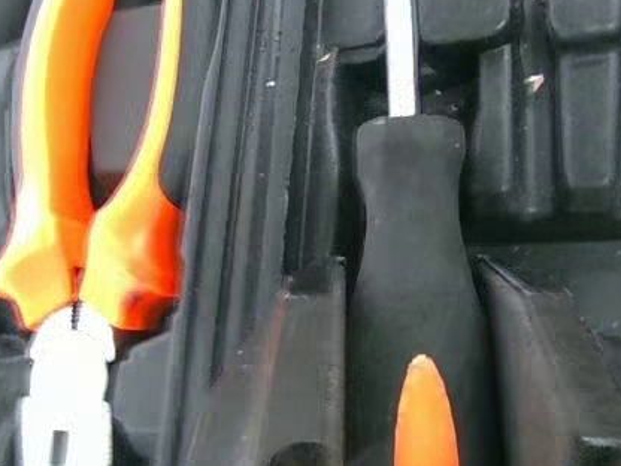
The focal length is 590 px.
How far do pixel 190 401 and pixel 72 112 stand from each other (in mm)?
75

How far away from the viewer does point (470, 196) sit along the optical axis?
99 mm

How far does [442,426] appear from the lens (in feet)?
0.237

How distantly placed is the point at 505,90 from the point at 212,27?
0.190 ft

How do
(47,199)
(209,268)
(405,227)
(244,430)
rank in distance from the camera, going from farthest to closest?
(47,199) → (209,268) → (405,227) → (244,430)

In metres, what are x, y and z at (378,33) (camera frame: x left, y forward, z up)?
(-0.013, 0.110, 0.037)

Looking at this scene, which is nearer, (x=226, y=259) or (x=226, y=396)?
(x=226, y=396)

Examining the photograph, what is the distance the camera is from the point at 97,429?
11.2 cm

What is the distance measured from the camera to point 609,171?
90mm

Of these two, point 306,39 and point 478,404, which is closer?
point 478,404

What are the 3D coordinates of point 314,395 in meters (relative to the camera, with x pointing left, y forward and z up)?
(0.000, 0.064, -0.018)

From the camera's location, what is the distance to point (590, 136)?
0.298 ft

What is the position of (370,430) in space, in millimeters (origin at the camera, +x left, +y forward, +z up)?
(-8, 75, -26)

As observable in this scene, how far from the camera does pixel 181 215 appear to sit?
11.8 cm

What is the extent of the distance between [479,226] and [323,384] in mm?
51

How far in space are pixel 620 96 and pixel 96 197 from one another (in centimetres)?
10.9

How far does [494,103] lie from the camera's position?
9.8cm

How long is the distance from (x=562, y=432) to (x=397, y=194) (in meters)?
0.041

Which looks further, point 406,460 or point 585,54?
point 585,54

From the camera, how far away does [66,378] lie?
0.117m

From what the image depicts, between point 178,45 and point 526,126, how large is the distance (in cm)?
7.0

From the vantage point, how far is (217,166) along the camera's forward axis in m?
0.108

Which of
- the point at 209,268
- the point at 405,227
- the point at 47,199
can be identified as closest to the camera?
the point at 405,227
